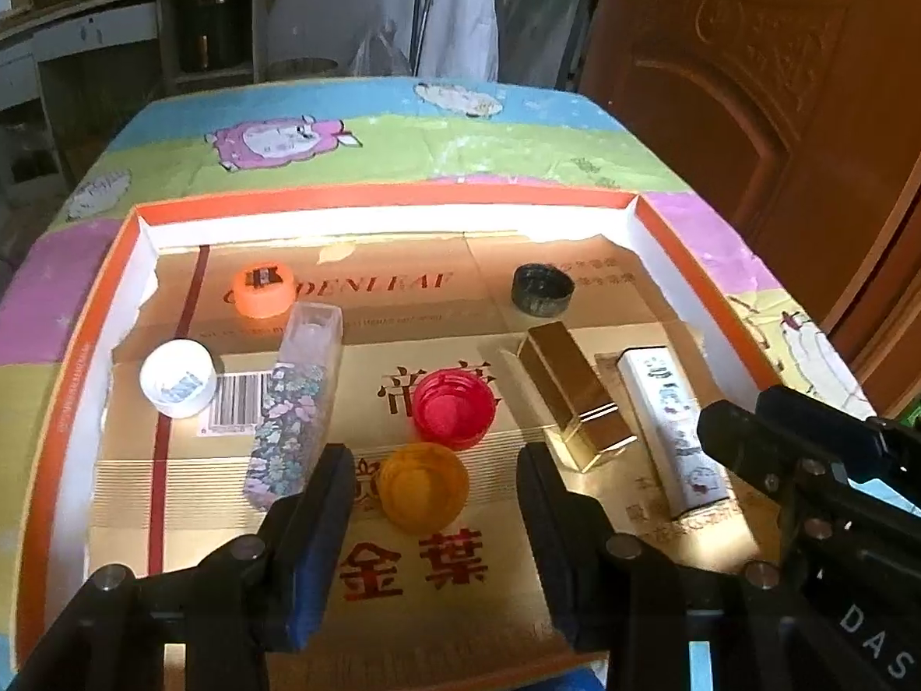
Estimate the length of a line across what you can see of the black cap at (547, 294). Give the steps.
True size ≈ 2.9 cm
Endpoints: (511, 284), (569, 301)
Size in pixels = √((569 − 511)² + (301 − 284)²) = 60 px
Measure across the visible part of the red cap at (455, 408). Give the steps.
True size ≈ 3.2 cm
Endpoints: (411, 413), (497, 405)
Size in pixels = √((497 − 411)² + (413 − 405)²) = 86 px
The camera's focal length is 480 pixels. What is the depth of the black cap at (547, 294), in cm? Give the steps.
Depth = focal length × true size ÷ size in pixels = 480 × 2.9 ÷ 60 = 23.2 cm
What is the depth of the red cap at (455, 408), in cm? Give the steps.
Depth = focal length × true size ÷ size in pixels = 480 × 3.2 ÷ 86 = 17.9 cm
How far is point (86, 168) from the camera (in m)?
1.365
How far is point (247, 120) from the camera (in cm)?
38.4
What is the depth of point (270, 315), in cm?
21.0
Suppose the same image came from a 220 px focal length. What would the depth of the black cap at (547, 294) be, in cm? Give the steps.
Depth = focal length × true size ÷ size in pixels = 220 × 2.9 ÷ 60 = 10.6 cm
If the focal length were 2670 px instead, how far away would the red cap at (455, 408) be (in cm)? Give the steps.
Depth = focal length × true size ÷ size in pixels = 2670 × 3.2 ÷ 86 = 99.3 cm
